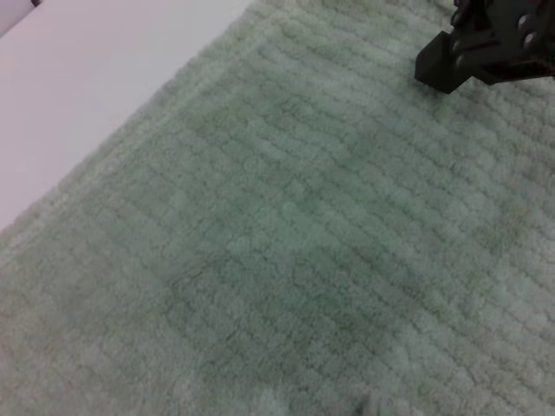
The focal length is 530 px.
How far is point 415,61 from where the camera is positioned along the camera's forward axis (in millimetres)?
254

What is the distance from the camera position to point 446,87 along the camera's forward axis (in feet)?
0.803

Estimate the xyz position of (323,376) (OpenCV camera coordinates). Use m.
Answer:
(0.020, 0.064, 0.205)

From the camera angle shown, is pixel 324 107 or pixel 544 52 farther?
pixel 324 107

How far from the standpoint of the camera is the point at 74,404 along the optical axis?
214 mm

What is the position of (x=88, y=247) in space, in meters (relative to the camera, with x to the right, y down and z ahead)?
(-0.084, 0.017, 0.246)

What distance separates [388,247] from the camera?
0.735 feet

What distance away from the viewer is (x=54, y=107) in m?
0.289

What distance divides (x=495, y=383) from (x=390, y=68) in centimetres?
15.0

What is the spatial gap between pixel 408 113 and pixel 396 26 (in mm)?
53

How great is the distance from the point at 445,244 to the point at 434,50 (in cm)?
8.7

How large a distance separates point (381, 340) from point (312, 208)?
0.210 ft

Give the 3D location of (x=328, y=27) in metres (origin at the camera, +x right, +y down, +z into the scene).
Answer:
(0.030, -0.096, 0.277)

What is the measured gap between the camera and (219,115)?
0.870ft

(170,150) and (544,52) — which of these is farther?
(170,150)

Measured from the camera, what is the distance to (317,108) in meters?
0.258

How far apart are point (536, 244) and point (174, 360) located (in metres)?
0.154

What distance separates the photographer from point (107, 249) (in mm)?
243

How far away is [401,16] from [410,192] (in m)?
0.100

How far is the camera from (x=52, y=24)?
316 mm
